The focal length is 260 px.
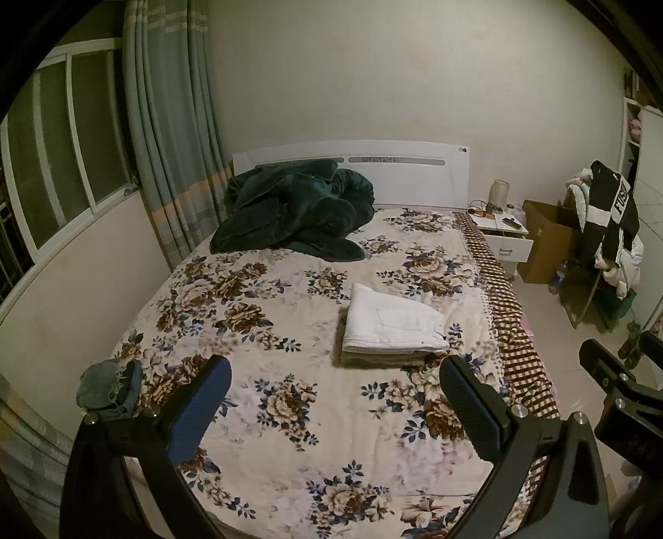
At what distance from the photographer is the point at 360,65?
126.8 centimetres

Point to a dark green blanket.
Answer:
(290, 212)

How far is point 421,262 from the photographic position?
1.169 metres

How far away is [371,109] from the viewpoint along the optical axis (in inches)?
57.76

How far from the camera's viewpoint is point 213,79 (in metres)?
1.373

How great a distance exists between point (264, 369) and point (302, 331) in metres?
0.192

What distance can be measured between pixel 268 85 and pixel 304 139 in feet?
1.778

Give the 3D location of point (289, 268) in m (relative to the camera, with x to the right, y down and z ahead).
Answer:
(-0.200, -0.061, 1.173)

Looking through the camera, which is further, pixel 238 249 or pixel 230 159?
pixel 230 159

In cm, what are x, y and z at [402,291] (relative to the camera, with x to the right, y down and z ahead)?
(29.1, 4.0, 101.5)

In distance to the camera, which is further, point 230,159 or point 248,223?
point 230,159

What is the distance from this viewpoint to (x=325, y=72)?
133.8cm

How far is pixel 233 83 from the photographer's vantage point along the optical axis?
142.1cm

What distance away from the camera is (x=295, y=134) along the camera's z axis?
65.51 inches

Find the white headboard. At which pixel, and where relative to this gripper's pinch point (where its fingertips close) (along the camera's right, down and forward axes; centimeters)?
[414,174], offset (59.5, -80.5, 151.0)

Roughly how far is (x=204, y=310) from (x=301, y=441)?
69.6cm

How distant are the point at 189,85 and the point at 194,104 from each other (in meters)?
0.168

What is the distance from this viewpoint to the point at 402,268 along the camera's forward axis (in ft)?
3.761

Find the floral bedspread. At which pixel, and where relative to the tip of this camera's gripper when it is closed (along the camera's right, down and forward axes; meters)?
(290, 373), offset (-0.126, 0.245, 0.601)
